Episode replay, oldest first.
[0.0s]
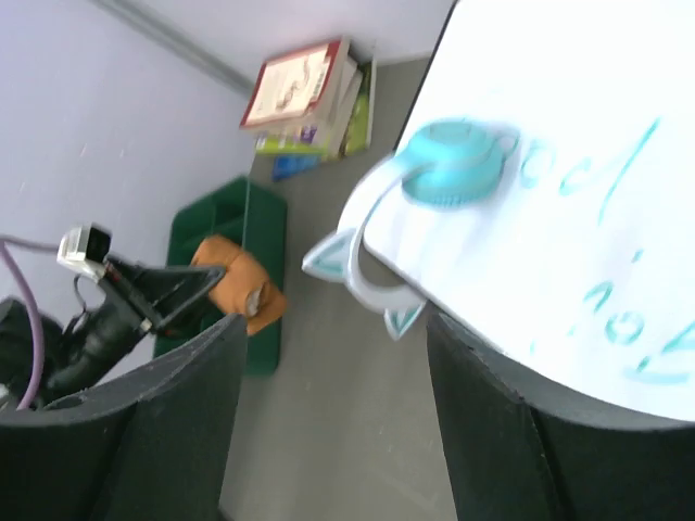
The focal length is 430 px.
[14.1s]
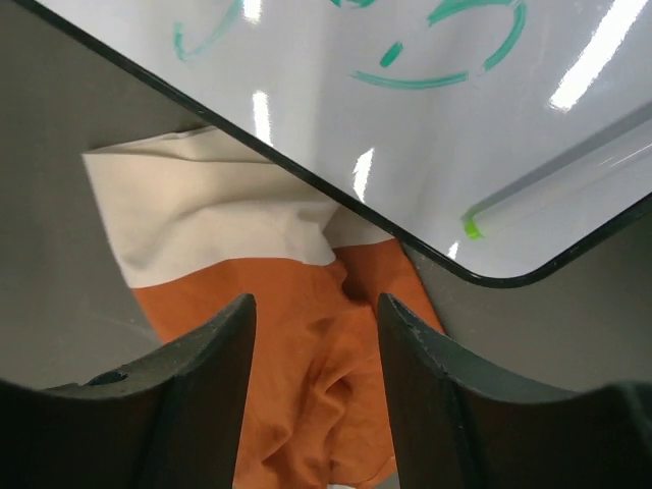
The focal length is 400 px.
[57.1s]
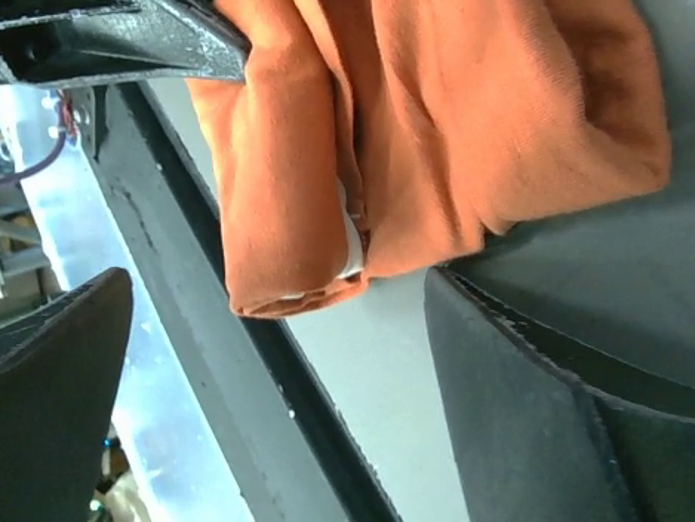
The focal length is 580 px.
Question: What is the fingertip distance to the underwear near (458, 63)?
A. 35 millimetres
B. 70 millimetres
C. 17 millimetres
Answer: B.

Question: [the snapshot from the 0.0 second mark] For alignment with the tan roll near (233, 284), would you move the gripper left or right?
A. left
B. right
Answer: A.

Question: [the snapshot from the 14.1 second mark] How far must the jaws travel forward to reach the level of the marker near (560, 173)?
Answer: 15 millimetres

